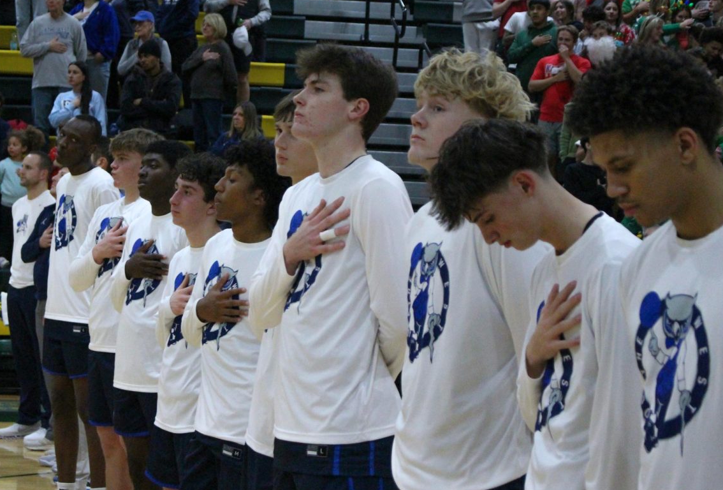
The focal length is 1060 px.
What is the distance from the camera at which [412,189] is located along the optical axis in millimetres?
10298

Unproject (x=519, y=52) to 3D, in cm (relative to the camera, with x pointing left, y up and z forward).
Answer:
(-142, 173, 956)

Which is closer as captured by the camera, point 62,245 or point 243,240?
point 243,240

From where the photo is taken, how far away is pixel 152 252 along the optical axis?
4853mm

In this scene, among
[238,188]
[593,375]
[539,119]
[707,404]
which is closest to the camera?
[707,404]

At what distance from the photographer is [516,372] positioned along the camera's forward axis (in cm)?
262

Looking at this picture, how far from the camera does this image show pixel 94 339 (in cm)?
530

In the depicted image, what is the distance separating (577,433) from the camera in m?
2.21

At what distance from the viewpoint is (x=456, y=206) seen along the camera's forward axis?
235 cm

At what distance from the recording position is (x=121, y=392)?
4808 mm

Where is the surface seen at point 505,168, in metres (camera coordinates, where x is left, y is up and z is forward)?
(-0.32, 0.17, 2.34)

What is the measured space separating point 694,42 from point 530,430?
293 inches

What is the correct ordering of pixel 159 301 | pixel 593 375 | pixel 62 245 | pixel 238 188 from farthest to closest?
pixel 62 245, pixel 159 301, pixel 238 188, pixel 593 375

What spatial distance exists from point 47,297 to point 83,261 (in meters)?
1.09

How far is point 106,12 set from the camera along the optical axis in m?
10.9

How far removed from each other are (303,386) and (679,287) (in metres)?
1.44

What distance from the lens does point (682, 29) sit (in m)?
9.31

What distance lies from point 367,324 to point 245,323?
869 millimetres

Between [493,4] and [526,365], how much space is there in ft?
29.2

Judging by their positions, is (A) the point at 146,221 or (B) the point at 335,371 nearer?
(B) the point at 335,371

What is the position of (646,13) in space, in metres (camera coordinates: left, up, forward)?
(-2.69, 2.19, 10.07)

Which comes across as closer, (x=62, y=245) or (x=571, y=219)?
(x=571, y=219)

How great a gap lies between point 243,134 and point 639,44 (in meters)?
6.80
